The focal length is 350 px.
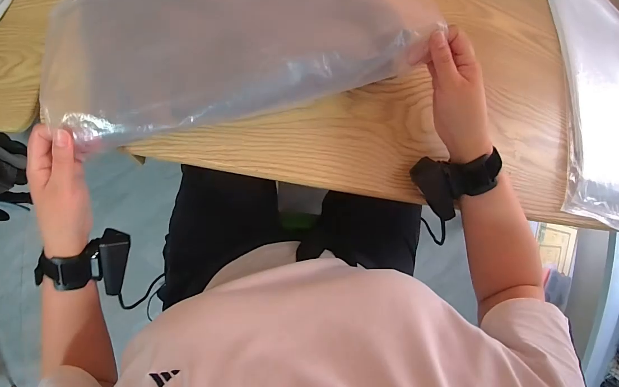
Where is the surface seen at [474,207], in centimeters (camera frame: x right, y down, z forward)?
(17.8, 1.9, 34.1)

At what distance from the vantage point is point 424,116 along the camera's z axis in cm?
39.0

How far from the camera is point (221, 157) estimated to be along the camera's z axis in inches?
13.75

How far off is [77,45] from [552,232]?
154.5 centimetres

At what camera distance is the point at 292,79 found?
0.28 meters

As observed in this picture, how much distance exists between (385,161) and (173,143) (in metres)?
0.23

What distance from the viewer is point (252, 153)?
0.35 meters

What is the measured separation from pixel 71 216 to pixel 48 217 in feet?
0.08

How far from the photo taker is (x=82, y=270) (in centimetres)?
27.9

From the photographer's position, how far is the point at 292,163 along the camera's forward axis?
0.36 m

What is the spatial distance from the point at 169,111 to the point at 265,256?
0.848 ft

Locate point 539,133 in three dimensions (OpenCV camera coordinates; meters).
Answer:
(0.351, -0.074, 0.427)

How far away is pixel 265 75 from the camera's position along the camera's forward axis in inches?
10.94

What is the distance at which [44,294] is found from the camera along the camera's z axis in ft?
0.85

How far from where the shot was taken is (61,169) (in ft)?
0.78

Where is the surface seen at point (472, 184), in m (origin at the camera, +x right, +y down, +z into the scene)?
(0.168, -0.005, 0.325)
